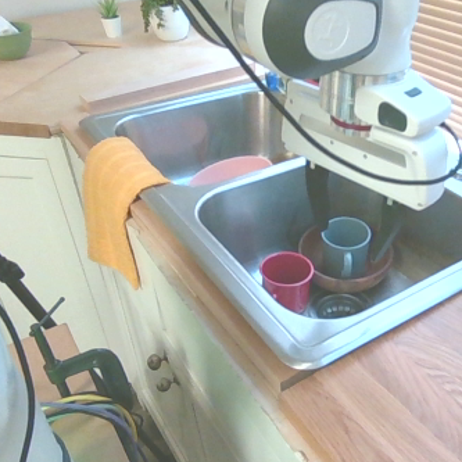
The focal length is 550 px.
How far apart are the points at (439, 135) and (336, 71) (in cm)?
11.0
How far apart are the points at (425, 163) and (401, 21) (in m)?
0.123
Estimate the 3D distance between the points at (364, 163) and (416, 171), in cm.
6.1
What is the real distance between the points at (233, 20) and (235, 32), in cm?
1.1
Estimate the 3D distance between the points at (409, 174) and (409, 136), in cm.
4.2
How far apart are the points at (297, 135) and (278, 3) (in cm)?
21.3
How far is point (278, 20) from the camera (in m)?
0.393
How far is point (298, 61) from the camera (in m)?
0.417
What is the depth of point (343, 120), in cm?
53.0
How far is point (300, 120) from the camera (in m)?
0.586
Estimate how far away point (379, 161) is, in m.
0.537
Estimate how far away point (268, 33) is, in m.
0.400
